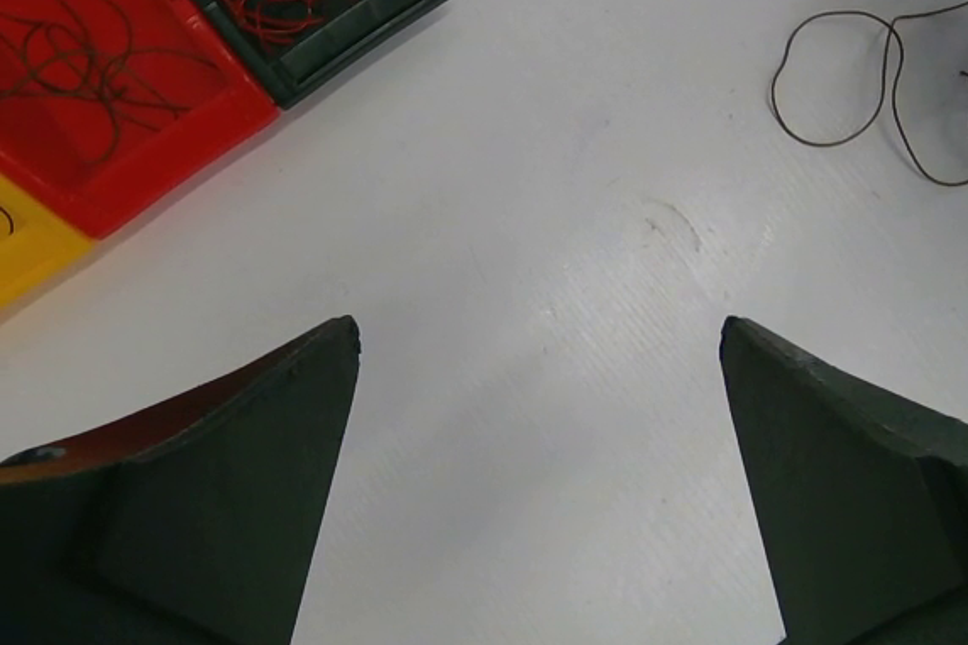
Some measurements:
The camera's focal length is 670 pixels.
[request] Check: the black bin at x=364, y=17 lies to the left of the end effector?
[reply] Yes
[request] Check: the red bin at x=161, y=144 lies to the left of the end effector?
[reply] Yes
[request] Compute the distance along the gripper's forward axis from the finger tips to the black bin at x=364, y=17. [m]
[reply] Along the tool axis, the black bin at x=364, y=17 sits beyond the tool tip by 0.253 m.
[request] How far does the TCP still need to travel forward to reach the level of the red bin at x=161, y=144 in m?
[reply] The gripper's remaining advance to be level with the red bin at x=161, y=144 is 0.182 m.
